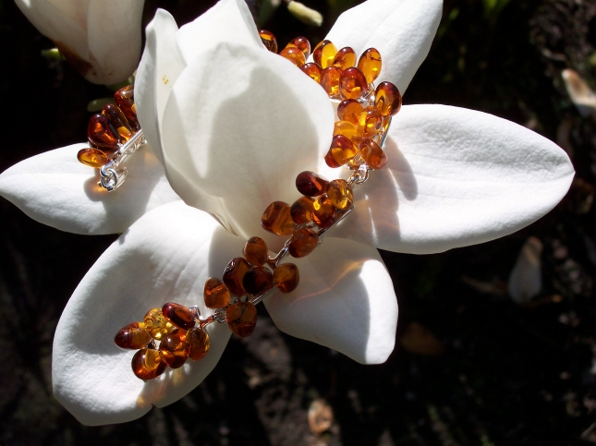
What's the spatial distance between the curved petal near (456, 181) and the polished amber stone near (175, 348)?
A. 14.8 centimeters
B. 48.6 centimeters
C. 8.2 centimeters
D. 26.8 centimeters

C. 8.2 centimeters

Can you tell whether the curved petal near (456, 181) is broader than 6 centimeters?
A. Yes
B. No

B. No

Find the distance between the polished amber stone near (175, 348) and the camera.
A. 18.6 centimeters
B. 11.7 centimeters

A. 18.6 centimeters

